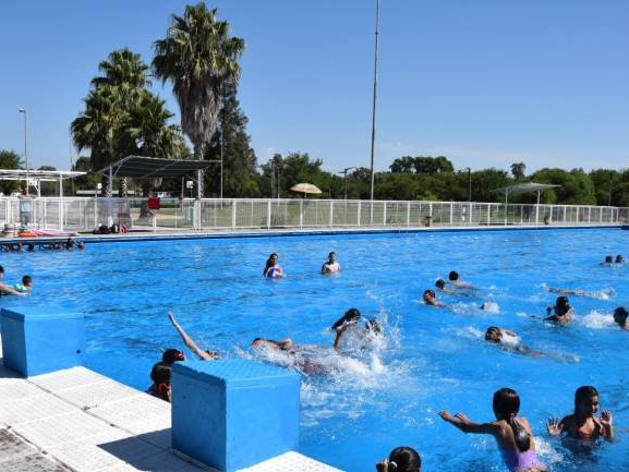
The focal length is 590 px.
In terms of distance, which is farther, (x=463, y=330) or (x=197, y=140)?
(x=197, y=140)

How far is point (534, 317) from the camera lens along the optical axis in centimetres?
1202

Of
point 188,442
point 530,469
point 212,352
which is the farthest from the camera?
point 212,352

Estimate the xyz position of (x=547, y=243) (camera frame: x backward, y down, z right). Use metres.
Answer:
(-29.81, 0.38, 11.71)

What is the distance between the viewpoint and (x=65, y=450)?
3927mm

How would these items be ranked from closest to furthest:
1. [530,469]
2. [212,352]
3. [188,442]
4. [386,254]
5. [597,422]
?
[188,442]
[530,469]
[597,422]
[212,352]
[386,254]

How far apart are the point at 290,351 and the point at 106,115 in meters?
27.4

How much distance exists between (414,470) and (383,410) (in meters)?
3.14

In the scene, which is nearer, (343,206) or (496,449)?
(496,449)

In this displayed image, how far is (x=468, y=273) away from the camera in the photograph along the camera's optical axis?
59.8 ft

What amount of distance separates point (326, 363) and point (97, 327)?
4.66 metres

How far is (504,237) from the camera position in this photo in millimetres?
33195

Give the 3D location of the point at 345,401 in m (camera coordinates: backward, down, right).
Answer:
(-6.89, 1.94, 0.36)

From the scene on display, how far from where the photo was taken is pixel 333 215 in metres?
30.5

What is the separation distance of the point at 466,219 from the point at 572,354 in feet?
89.3

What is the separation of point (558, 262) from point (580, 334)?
1212cm

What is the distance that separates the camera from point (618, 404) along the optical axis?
7.38 meters

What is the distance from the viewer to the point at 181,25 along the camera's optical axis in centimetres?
3106

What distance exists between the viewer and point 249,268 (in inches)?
687

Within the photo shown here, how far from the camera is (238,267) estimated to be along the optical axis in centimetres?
1759

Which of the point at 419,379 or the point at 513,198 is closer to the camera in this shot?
the point at 419,379

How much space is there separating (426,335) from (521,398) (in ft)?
10.5

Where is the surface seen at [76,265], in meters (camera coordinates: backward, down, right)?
(-16.69, 0.84, -6.81)
